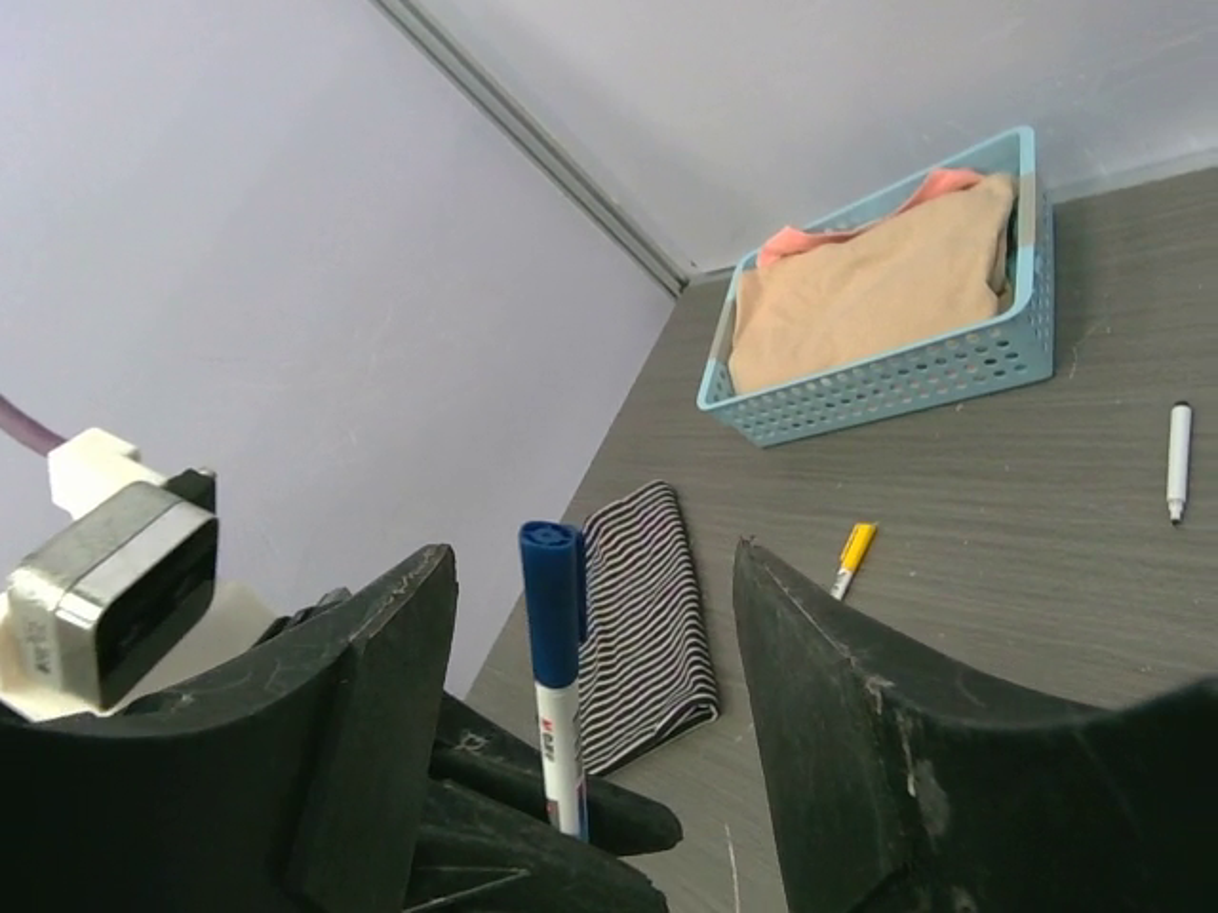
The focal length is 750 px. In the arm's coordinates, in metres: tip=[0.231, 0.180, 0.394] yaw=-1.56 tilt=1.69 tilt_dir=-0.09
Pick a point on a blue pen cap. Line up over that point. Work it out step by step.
Blue pen cap: at (552, 550)
Going straight down, the gripper lands at: (588, 554)
Offset right in the picture ≈ -0.007 m
Offset up in the picture ≈ 0.002 m
Picture right, in the arm's axes = (cos(yaw), sin(yaw)) = (cos(-1.56), sin(-1.56)) = (0.011, -1.000)
Picture up, in the arm's axes = (-sin(yaw), cos(yaw)) = (1.000, 0.011)
Move = offset right · picture right + offset up · picture up = -0.007 · (0.011, -1.000) + 0.002 · (1.000, 0.011) = (0.002, 0.007) m
Goal = tip + move = (0.231, 0.180) + (0.002, 0.007) = (0.233, 0.187) m
Length of the move = √(0.002² + 0.007²) = 0.007 m
Lined up before the move (within 0.02 m)? 0.007 < 0.02, so yes
